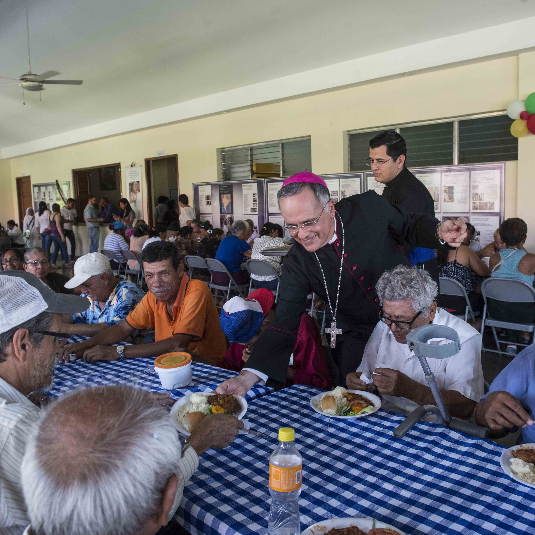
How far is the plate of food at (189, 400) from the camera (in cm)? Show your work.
Endpoints: (170, 414), (248, 406)
Physical size ~ 23.4 cm
Size in pixels = sqrt((248 - 170)**2 + (414 - 406)**2) = 78 px
Focal length ~ 530 px
Distance from the camera = focal length * physical size / size in pixels = 530 * 23.4 / 78 = 159.0 cm
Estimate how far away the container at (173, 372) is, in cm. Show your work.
Endpoints: (154, 370), (191, 370)
Physical size ~ 14.1 cm
Size in pixels = 191 - 154 = 37 px
Distance from the camera = focal length * physical size / size in pixels = 530 * 14.1 / 37 = 202.0 cm
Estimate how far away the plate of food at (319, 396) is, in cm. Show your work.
Endpoints: (311, 398), (380, 408)
Physical size ~ 22.6 cm
Size in pixels = sqrt((380 - 311)**2 + (408 - 398)**2) = 70 px
Distance from the camera = focal length * physical size / size in pixels = 530 * 22.6 / 70 = 171.1 cm
